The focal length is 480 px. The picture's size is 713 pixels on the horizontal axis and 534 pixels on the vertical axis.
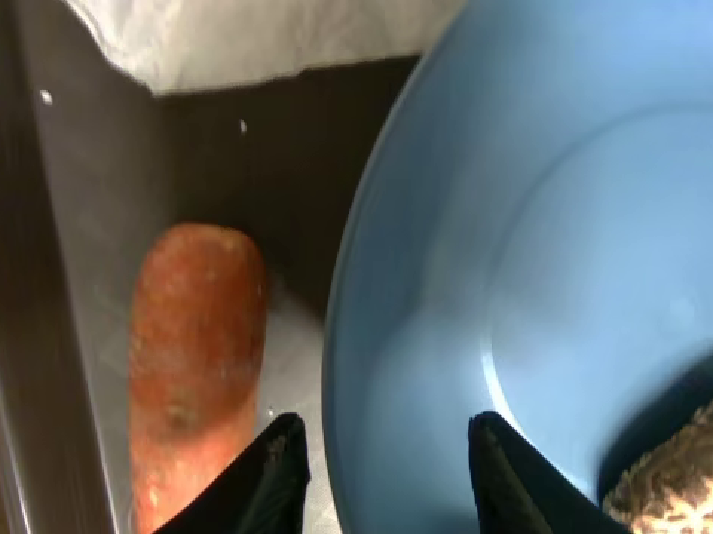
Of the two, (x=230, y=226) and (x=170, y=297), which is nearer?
(x=170, y=297)

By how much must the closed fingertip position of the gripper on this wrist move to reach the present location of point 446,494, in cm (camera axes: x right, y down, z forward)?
(1.8, 2.4, 2.6)

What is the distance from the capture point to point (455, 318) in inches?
4.84

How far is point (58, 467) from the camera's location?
0.128 meters

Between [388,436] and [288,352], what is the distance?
0.034m

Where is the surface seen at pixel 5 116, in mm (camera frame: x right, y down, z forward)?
(-81, -35, 116)

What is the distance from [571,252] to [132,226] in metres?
0.112

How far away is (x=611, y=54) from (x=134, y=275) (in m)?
0.130

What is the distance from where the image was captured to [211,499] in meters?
0.062

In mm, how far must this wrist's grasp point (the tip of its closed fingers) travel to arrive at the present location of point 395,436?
21

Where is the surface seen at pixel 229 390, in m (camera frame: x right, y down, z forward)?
(-0.027, 0.026, 0.104)

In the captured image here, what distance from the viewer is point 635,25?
113 mm

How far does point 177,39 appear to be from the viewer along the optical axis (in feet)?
0.362

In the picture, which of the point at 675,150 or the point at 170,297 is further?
the point at 675,150

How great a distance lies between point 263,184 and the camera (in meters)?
0.121

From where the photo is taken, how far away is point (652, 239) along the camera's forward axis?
5.00 inches

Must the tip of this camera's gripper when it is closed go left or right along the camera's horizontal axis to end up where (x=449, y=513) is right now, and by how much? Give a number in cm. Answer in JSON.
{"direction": "right", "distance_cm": 1.8}

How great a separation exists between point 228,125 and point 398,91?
0.043 metres

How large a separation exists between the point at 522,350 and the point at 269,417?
70mm

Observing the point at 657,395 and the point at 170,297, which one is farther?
the point at 657,395

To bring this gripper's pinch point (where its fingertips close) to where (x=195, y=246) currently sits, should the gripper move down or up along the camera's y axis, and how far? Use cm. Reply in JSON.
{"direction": "up", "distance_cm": 3.8}

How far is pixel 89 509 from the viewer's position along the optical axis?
13.0 centimetres

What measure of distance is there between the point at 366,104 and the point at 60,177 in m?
0.075

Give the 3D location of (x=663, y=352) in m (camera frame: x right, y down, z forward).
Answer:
(0.088, 0.025, 0.132)

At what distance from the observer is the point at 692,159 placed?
124 mm
